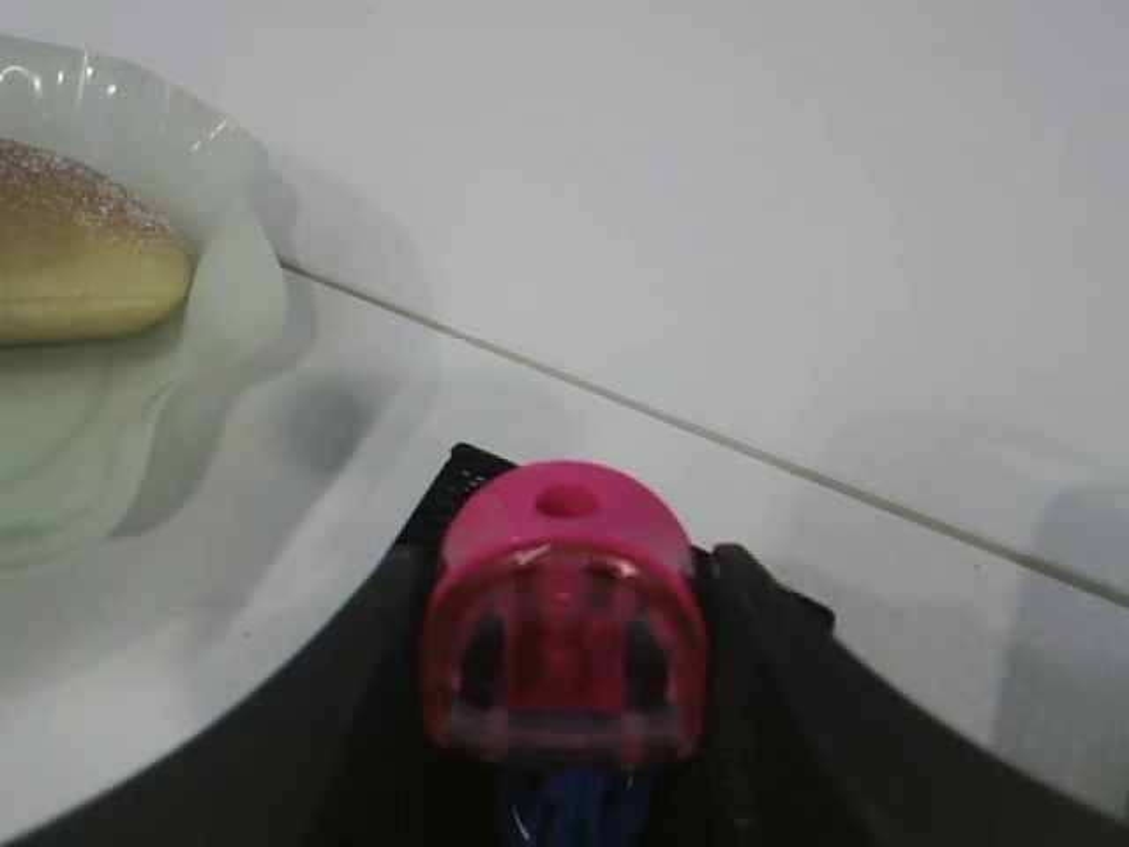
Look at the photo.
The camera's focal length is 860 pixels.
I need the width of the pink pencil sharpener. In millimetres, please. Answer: 32mm
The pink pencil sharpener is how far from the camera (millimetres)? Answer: 98mm
